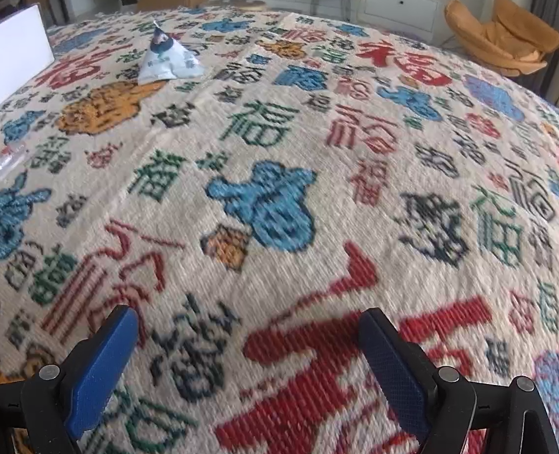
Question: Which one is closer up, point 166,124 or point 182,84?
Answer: Point 166,124.

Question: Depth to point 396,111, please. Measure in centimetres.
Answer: 21.9 cm.

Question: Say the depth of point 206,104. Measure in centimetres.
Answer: 20.9 cm.

